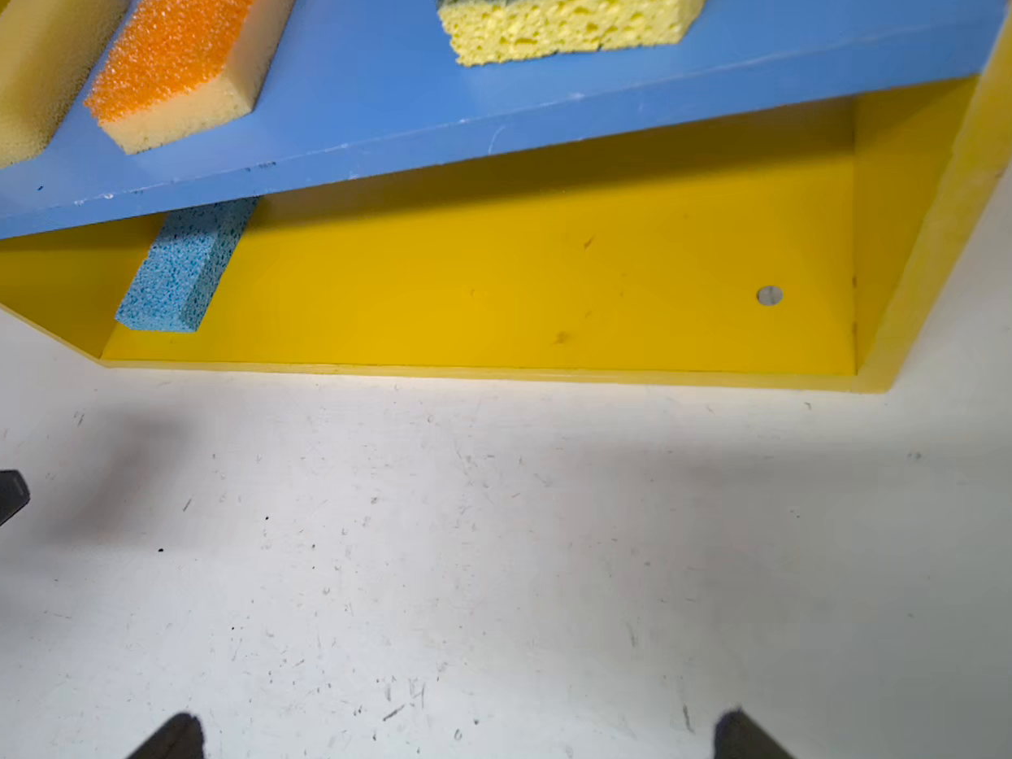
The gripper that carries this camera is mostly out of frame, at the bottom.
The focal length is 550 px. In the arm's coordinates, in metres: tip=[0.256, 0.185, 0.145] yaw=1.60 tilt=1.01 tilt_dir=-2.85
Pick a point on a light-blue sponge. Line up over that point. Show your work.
Light-blue sponge: at (177, 280)
Going straight down, the gripper lands at: (599, 745)
Gap right in the picture ≈ -0.267 m
Gap up in the picture ≈ 0.275 m
Picture right, in the arm's axes = (cos(yaw), sin(yaw)) = (cos(1.60), sin(1.60)) = (-0.029, 1.000)
Picture up, in the arm's axes = (-sin(yaw), cos(yaw)) = (-1.000, -0.029)
Move = gap right * picture right + gap up * picture up = -0.267 * (-0.029, 1.000) + 0.275 * (-1.000, -0.029) = (-0.267, -0.275) m
Goal = tip + move = (0.256, 0.185) + (-0.267, -0.275) = (-0.011, -0.090) m
Distance to move = sqrt((-0.267)^2 + (-0.275)^2) = 0.383 m
Already lined up (within 0.02 m)? 0.383 >= 0.02, so no
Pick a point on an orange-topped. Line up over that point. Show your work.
Orange-topped: at (188, 63)
Going straight down, the gripper lands at: (599, 745)
Gap right in the picture ≈ -0.092 m
Gap up in the picture ≈ 0.195 m
Picture right, in the arm's axes = (cos(yaw), sin(yaw)) = (cos(1.60), sin(1.60)) = (-0.029, 1.000)
Picture up, in the arm's axes = (-sin(yaw), cos(yaw)) = (-1.000, -0.029)
Move = gap right * picture right + gap up * picture up = -0.092 * (-0.029, 1.000) + 0.195 * (-1.000, -0.029) = (-0.192, -0.098) m
Goal = tip + move = (0.256, 0.185) + (-0.192, -0.098) = (0.064, 0.087) m
Distance to move = sqrt((-0.192)^2 + (-0.098)^2) = 0.216 m
Already lined up (within 0.02 m)? 0.216 >= 0.02, so no
